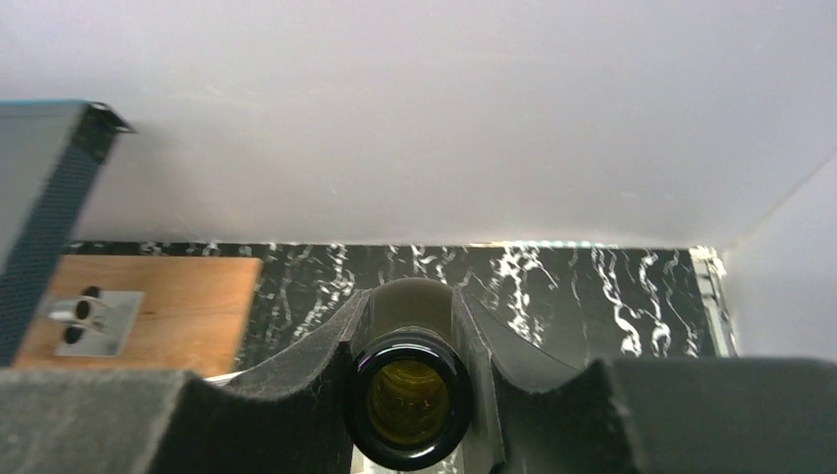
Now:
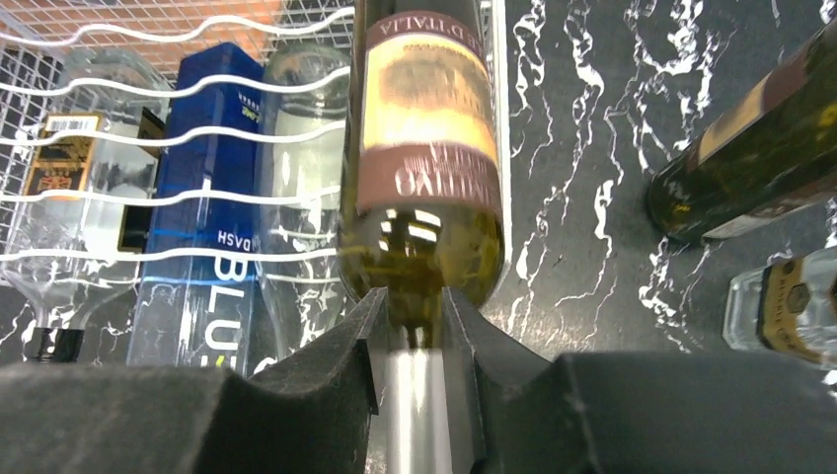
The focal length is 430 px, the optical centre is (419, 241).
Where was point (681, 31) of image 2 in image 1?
[517, 318]
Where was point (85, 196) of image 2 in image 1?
out of view
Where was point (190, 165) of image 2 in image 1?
out of view
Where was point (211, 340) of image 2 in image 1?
out of view
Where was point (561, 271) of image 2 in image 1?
out of view
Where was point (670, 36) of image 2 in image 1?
[510, 323]
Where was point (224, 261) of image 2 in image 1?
out of view
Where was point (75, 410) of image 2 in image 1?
on the gripper
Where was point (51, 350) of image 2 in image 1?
out of view
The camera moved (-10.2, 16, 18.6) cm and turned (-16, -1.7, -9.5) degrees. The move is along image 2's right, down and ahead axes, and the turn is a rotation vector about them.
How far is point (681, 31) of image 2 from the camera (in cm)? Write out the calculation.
In image 1: (517, 318)
Lens distortion: small
With the camera's turn undone = (517, 318) rotated by (16, 1.7, 9.5) degrees = (525, 214)
Disparity in y = 214 - 31 = 183 px
Pixels from centre = 214 - 241 = -27 px
Depth = (focal length × move down - pixels from centre × move ahead) / disparity = (430 × 16 - (-27) × 18.6) / 183 = (6880 - (-502.2)) / 183 = 7382.2 / 183 = 40.3 cm
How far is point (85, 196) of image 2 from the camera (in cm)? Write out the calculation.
In image 1: out of view, so can't triangulate
Estimated depth ≈ 30.3 cm
